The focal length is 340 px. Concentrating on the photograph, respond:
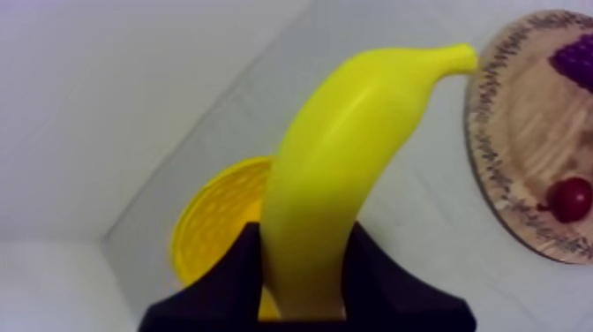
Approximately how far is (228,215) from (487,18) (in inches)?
17.10

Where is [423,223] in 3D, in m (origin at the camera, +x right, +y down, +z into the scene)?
(0.150, 0.065, 0.381)

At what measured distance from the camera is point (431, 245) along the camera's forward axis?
37.4 cm

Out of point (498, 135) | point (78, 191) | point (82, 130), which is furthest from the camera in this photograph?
point (78, 191)

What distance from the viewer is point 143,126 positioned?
0.463 meters

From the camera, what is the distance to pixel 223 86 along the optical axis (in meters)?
0.497

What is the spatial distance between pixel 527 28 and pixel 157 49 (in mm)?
481

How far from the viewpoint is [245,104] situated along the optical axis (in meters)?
0.489

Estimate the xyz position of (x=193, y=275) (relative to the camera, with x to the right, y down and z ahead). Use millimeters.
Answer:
(-121, 127, 378)

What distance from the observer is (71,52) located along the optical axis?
314 millimetres

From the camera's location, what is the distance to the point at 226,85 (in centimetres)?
49.8

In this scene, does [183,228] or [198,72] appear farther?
[198,72]

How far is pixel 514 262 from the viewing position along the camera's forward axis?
1.090ft

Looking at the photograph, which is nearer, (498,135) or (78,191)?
(498,135)

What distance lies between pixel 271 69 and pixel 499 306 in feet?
1.451

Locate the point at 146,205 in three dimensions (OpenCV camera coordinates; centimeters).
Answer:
(-25.3, 6.2, 53.5)

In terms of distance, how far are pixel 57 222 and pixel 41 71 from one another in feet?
0.997

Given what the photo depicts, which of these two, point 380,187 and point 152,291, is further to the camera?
point 152,291

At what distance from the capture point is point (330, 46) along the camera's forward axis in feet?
1.478

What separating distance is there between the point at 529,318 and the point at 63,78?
63.4 cm

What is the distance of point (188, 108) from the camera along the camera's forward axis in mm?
489

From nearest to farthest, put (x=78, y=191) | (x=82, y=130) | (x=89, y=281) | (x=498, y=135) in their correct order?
(x=498, y=135) → (x=82, y=130) → (x=78, y=191) → (x=89, y=281)

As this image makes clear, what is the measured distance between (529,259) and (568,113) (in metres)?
0.189
